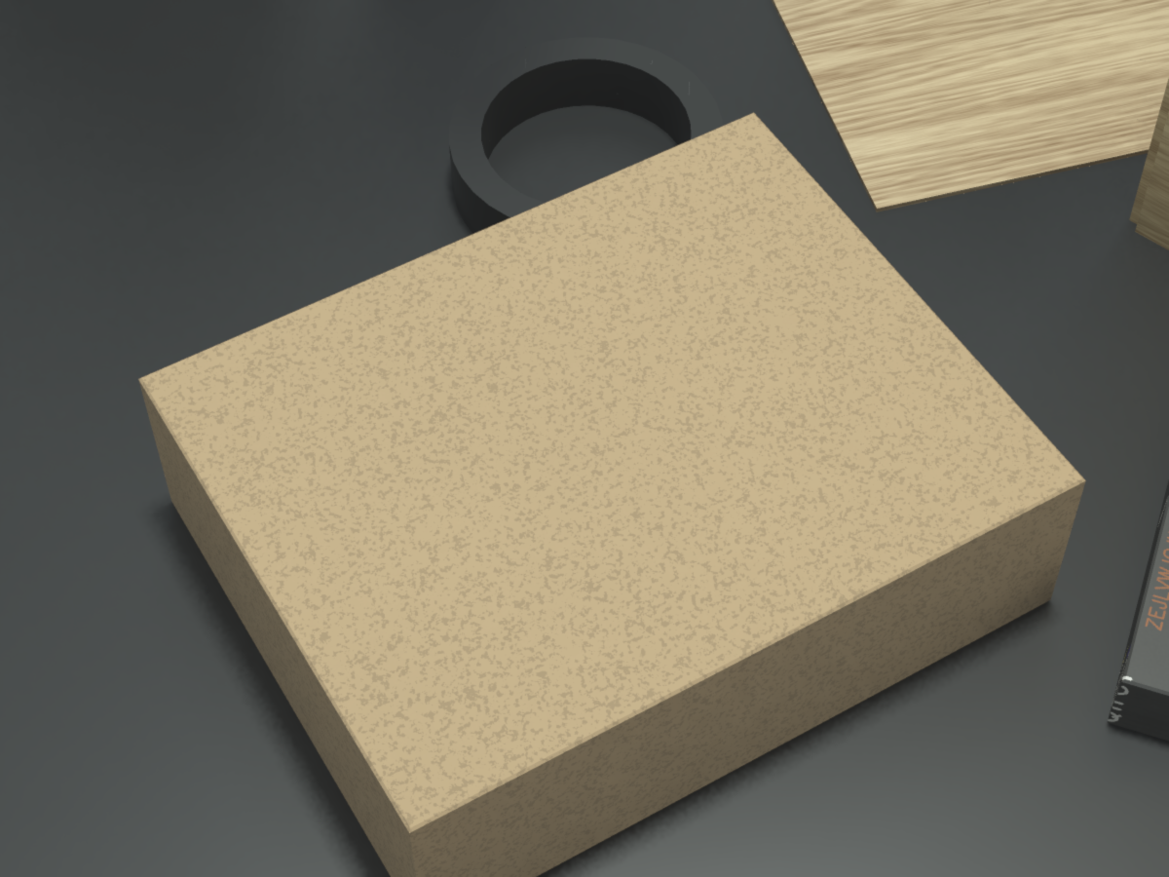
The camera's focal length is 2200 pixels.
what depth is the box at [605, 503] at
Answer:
64 cm
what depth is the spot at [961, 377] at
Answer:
67 cm
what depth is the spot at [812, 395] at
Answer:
67 cm
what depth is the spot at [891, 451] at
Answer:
65 cm
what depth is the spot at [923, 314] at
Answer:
69 cm
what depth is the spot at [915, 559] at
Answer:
63 cm
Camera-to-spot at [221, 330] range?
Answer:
77 cm
